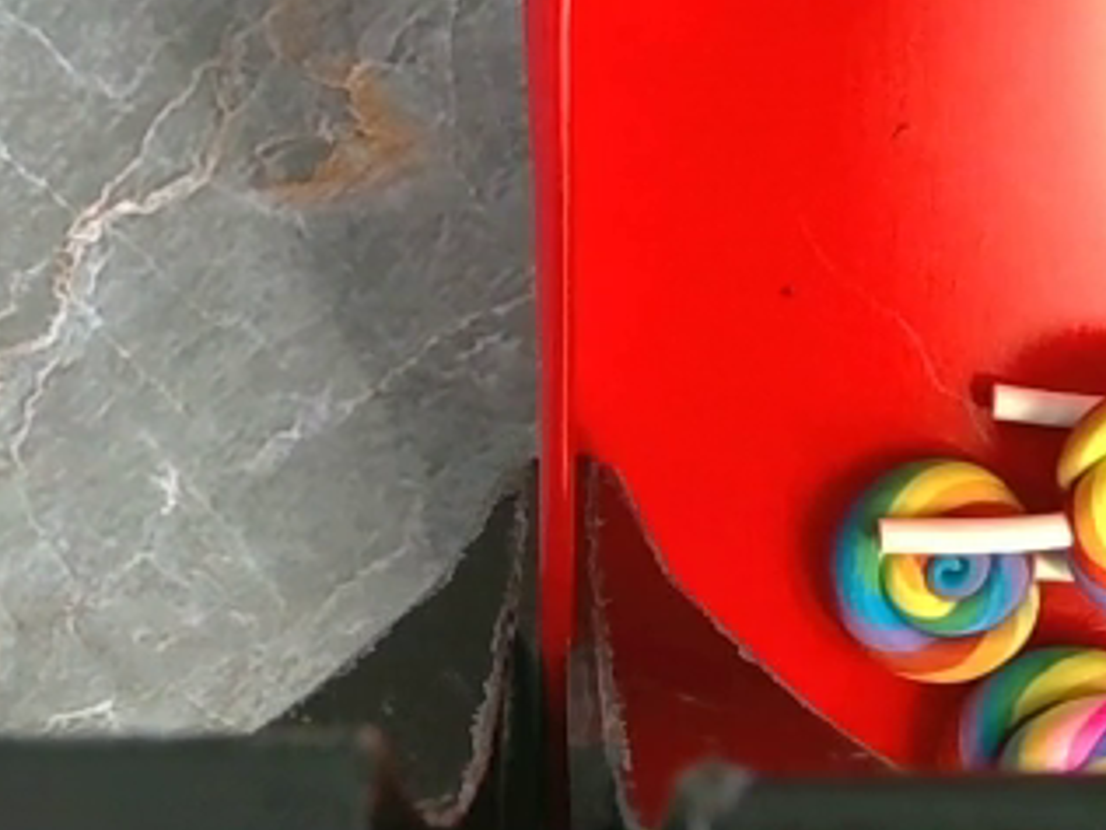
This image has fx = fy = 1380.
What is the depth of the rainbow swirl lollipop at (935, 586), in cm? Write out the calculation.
Actual span ≈ 2.5 cm
Opposite edges: (905, 467), (959, 681)
Span in pixels = sqrt((959 - 905)^2 + (681 - 467)^2) = 221 px
Depth = focal length * actual span / span in pixels = 1380 * 2.5 / 221 = 15.6 cm
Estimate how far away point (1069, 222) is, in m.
0.144
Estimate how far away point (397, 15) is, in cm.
14.5
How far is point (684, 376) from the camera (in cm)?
14.9
